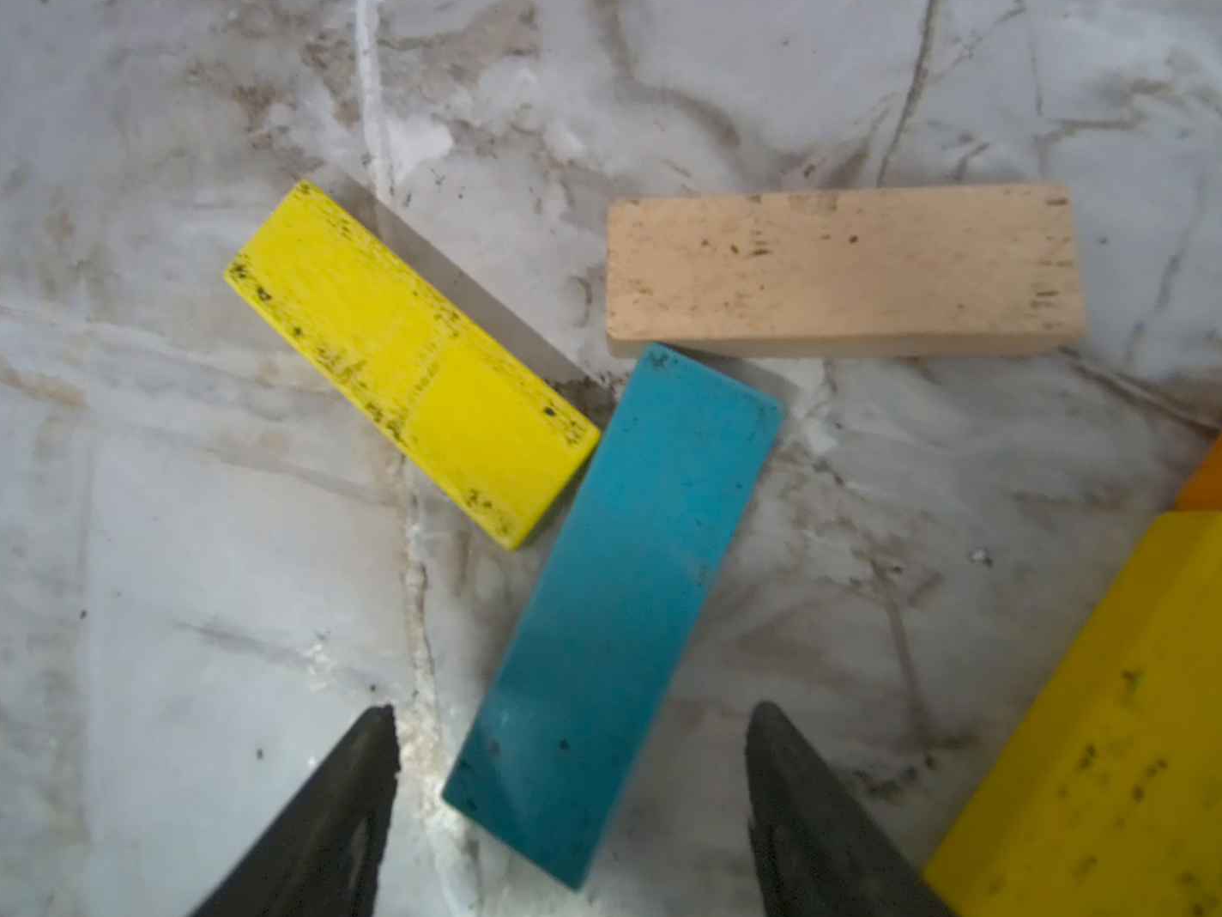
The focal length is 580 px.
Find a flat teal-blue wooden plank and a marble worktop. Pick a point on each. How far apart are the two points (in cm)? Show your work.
Flat teal-blue wooden plank: pixel (622, 577), depth ≈ 10.9 cm
Marble worktop: pixel (27, 520), depth ≈ 14.2 cm
Offset across the image ≈ 14.3 cm
Depth offset = 14.2 - 10.9 = 3.3 cm
Straight-line distance = √(offset across the image² + depth offset²) = √(14.3² + 3.3²) = 14.7 cm
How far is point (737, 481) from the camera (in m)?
0.11
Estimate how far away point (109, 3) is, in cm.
16.8
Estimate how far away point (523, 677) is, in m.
0.11
